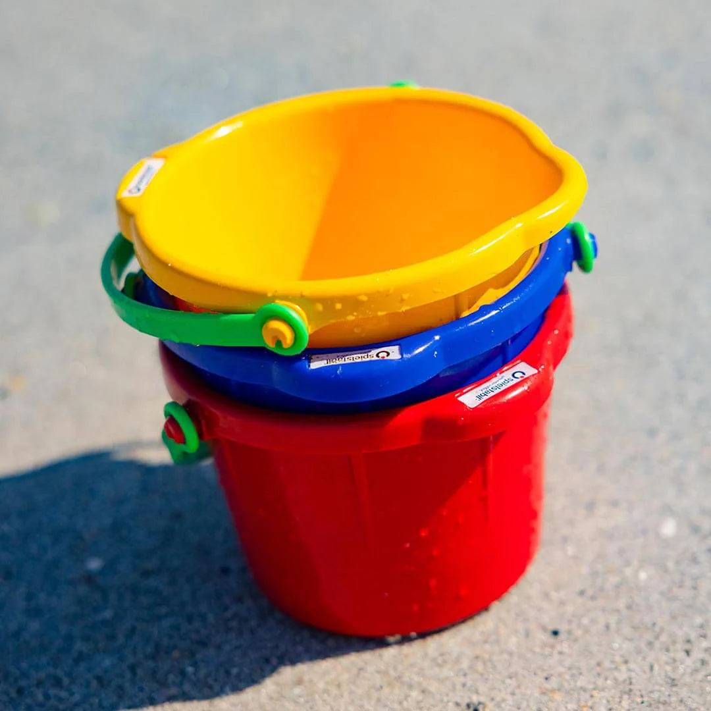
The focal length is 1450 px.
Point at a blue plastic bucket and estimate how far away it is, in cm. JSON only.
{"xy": [389, 359], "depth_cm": 50.0}
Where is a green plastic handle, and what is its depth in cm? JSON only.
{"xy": [190, 320], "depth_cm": 51.0}
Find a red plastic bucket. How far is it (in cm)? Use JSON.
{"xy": [389, 494], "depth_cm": 55.2}
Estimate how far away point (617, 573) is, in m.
0.630
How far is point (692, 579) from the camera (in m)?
0.621
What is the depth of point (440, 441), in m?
0.529
